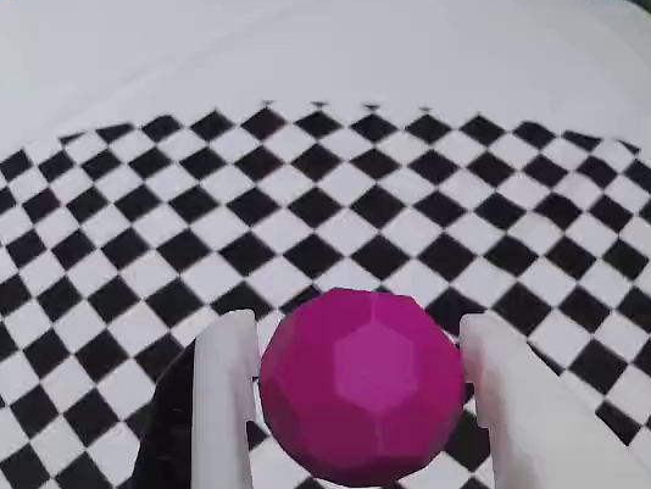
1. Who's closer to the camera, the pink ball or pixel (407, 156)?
the pink ball
